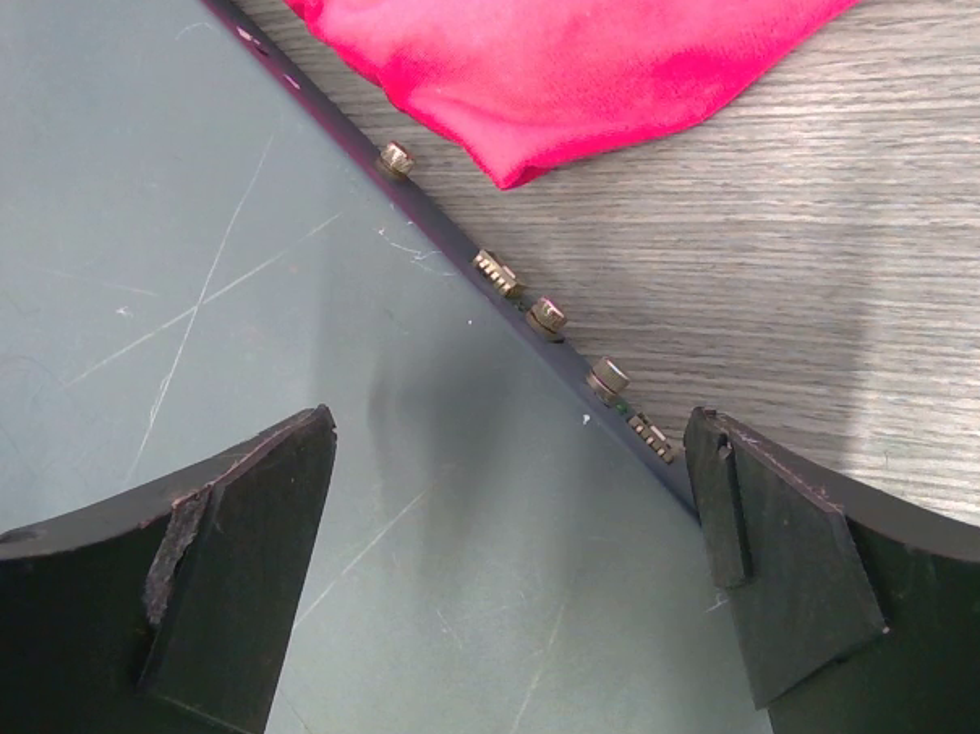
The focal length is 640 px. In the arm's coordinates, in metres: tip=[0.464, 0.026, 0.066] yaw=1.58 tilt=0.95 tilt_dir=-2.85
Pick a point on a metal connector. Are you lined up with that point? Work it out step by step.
Metal connector: pixel (498, 273)
Going straight down, the gripper lands at: (517, 427)
Gap right in the image ~ -0.011 m
Gap up in the image ~ 0.039 m
Image right, in the arm's axes = (cos(yaw), sin(yaw)) = (cos(1.58), sin(1.58)) = (-0.009, 1.000)
Image up, in the arm's axes = (-sin(yaw), cos(yaw)) = (-1.000, -0.009)
Move = gap right * image right + gap up * image up = -0.011 * (-0.009, 1.000) + 0.039 * (-1.000, -0.009) = (-0.039, -0.011) m
Goal = tip + move = (0.464, 0.026) + (-0.039, -0.011) = (0.425, 0.015) m
Distance to move = sqrt((-0.039)**2 + (-0.011)**2) = 0.041 m
Lined up (within 0.02 m)? 0.041 >= 0.02, so no
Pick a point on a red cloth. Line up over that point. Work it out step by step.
Red cloth: pixel (541, 65)
Going straight down, the gripper lands at: (517, 427)
Gap right in the image ~ -0.001 m
Gap up in the image ~ 0.098 m
Image right, in the arm's axes = (cos(yaw), sin(yaw)) = (cos(1.58), sin(1.58)) = (-0.009, 1.000)
Image up, in the arm's axes = (-sin(yaw), cos(yaw)) = (-1.000, -0.009)
Move = gap right * image right + gap up * image up = -0.001 * (-0.009, 1.000) + 0.098 * (-1.000, -0.009) = (-0.098, -0.002) m
Goal = tip + move = (0.464, 0.026) + (-0.098, -0.002) = (0.366, 0.024) m
Distance to move = sqrt((-0.098)**2 + (-0.002)**2) = 0.098 m
Lined up to begin with (within 0.02 m)? 0.098 >= 0.02, so no
